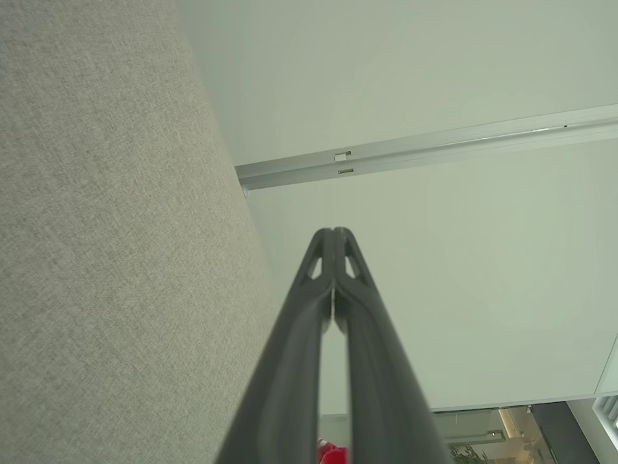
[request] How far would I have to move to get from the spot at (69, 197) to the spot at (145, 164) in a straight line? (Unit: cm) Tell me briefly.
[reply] Measured point to point, the spot at (69, 197) and the spot at (145, 164) are 6.4 cm apart.
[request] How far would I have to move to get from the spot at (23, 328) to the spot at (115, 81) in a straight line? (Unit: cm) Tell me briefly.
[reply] Measured point to point, the spot at (23, 328) and the spot at (115, 81) are 15.1 cm apart.
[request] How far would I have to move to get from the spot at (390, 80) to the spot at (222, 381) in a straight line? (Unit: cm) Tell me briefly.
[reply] Measured point to point, the spot at (390, 80) and the spot at (222, 381) are 57.1 cm apart.
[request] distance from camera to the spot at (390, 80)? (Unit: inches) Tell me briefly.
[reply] From the viewpoint of this photo, the spot at (390, 80) is 23.2 in away.
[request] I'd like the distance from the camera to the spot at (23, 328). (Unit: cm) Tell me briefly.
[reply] Relative to the camera, the spot at (23, 328) sits at a depth of 13.7 cm.
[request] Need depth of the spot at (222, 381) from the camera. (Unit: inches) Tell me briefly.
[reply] From the viewpoint of this photo, the spot at (222, 381) is 11.1 in away.
